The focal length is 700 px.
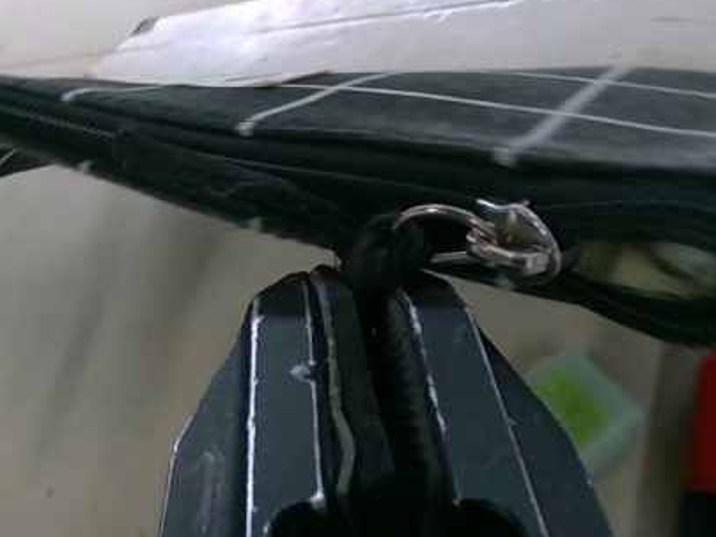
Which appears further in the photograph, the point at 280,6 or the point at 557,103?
the point at 280,6

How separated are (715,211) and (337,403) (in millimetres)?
51

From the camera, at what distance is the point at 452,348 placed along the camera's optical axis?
7.3 centimetres

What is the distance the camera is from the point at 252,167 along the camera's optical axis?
0.106 metres

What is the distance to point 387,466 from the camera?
0.213 ft

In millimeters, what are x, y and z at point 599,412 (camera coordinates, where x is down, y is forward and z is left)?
(30, 159, -51)

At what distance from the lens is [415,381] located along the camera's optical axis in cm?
7.0

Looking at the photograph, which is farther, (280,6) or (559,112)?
(280,6)

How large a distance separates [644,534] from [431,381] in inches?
4.09

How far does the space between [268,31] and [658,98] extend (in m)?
0.193

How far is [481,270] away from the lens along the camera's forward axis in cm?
9.3

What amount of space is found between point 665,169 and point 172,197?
0.071m

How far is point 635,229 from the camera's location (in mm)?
89

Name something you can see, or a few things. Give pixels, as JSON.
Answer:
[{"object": "metal ring", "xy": [486, 233]}]

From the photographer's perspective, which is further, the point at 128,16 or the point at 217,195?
the point at 128,16

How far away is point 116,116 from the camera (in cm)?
11.7

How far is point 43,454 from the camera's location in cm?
22.1

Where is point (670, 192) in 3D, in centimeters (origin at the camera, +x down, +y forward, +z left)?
(-0.9, 8.8, -3.7)
